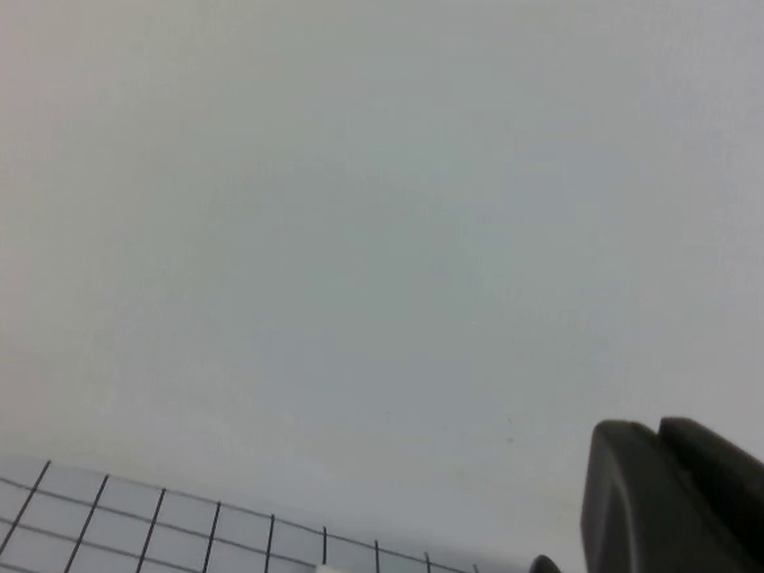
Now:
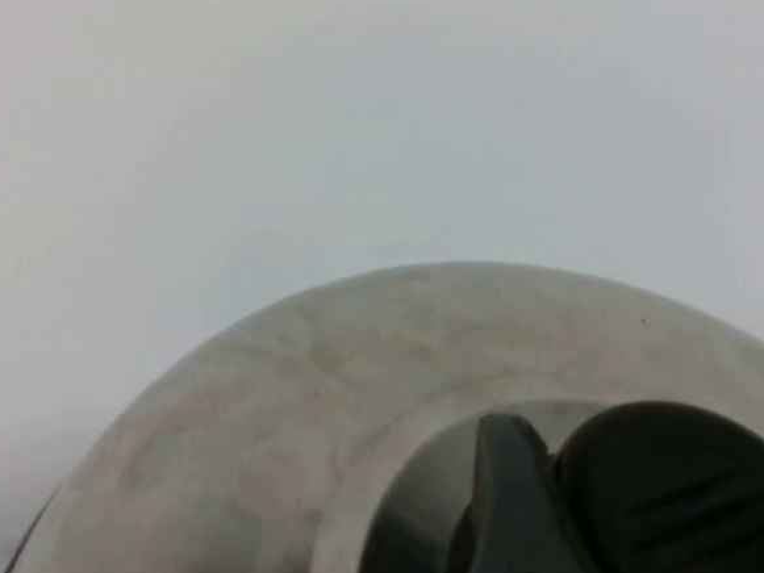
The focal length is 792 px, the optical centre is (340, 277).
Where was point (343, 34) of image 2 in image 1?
[413, 243]
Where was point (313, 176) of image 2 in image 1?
[368, 311]
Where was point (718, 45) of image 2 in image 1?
[623, 320]
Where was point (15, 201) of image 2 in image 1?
[202, 268]
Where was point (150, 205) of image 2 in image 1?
[272, 295]
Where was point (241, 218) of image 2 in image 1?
[318, 320]
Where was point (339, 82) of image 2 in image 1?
[402, 266]
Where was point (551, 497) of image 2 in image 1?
on the gripper
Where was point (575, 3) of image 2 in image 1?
[545, 270]
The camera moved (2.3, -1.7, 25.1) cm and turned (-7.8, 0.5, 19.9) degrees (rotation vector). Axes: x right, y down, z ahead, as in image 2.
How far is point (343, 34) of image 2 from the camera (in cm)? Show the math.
Match in image 1: (413, 243)
Lens distortion: small
Without the rotation = (413, 243) rotated by (7.8, -0.5, -19.9) degrees = (372, 114)
Shift in y = 114 - 34 = 80 px
Pixels from centre = 114 - 277 = -163 px
Depth = (focal length × move down - pixels from centre × move ahead) / shift = (792 × (-1.7) - (-163) × 25.1) / 80 = (-1346.4 - (-4091.3)) / 80 = 2744.9 / 80 = 34.3 cm
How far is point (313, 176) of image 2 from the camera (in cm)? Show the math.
Match in image 1: (368, 311)
Lens distortion: small
Without the rotation = (368, 311) rotated by (7.8, -0.5, -19.9) degrees = (353, 195)
Shift in x = 353 - 313 = 40 px
Pixels from centre = 353 - 340 = 13 px
Depth = (focal length × move right - pixels from centre × move ahead) / shift = (792 × 2.3 - 13 × 25.1) / 40 = (1821.6 - 326.3) / 40 = 1495.3 / 40 = 37.4 cm
